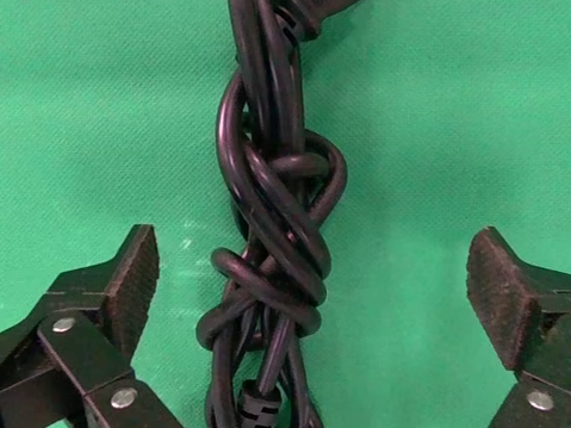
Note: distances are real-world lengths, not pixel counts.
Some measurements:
Please estimate how far the spot at (465, 259) lies from the spot at (475, 383).
Answer:
4.9 cm.
What's the depth to the spot at (475, 383)?
Answer:
19.5 cm.
How far off is the spot at (205, 55) from whoever took this picture?
Answer:
17.8 cm.
Estimate the distance that separates the spot at (345, 22) and the spot at (205, 55).
Answer:
4.9 cm.
What's the distance from my viewpoint to the spot at (345, 22)?
Answer:
17.5 cm.
What's the z-distance of the spot at (465, 259) from the camera?
Answer:
18.7 cm.
What distance is the spot at (252, 103) from the camera at?
Answer:
14.6 cm.
